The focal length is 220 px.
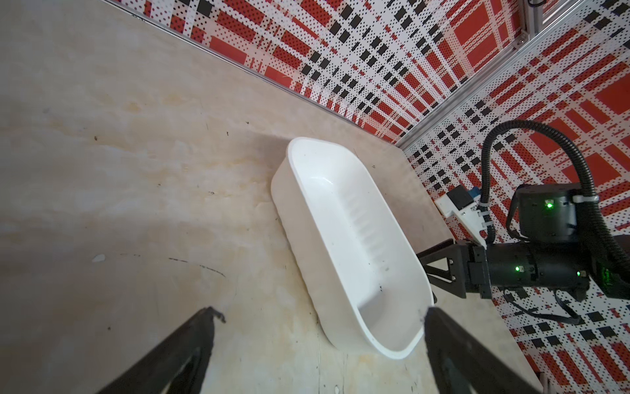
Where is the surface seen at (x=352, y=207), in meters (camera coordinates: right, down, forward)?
(0.056, 0.019, 0.359)

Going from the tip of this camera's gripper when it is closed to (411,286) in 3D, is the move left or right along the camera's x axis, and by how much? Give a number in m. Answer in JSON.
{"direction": "right", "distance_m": 0.126}

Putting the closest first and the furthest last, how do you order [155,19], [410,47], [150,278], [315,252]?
1. [150,278]
2. [315,252]
3. [155,19]
4. [410,47]

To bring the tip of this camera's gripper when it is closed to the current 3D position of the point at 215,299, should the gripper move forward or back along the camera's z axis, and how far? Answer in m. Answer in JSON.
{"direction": "forward", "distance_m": 0.085}

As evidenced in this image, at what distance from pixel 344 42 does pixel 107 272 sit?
531 mm

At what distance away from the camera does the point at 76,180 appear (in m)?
0.161

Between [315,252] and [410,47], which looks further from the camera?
[410,47]

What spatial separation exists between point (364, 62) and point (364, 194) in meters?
0.360

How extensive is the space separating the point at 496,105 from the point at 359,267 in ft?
2.273

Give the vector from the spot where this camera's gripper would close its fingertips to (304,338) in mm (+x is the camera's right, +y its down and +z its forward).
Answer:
(-13, 77, 116)

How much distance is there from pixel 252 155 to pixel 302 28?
0.294 metres

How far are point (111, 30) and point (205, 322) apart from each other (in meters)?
0.342

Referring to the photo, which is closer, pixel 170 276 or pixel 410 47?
pixel 170 276

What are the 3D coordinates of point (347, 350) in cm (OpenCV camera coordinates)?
(2.8, 13.7, 20.7)

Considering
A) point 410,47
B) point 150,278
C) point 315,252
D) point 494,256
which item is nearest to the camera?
point 150,278

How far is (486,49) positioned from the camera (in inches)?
24.42

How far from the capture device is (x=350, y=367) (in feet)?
0.733

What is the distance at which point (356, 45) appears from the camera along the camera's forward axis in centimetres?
49.6

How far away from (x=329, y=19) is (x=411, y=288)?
0.472 metres

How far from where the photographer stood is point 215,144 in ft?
0.862

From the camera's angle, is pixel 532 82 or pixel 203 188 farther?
pixel 532 82

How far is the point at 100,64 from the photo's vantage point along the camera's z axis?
0.732 feet

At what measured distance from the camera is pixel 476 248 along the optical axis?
28.8cm

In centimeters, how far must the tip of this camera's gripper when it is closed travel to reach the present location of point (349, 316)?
10.8

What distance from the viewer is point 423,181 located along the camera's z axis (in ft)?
2.727

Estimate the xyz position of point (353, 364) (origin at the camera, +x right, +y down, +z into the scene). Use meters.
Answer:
(0.036, 0.164, 0.228)

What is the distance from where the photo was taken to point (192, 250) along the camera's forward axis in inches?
7.36
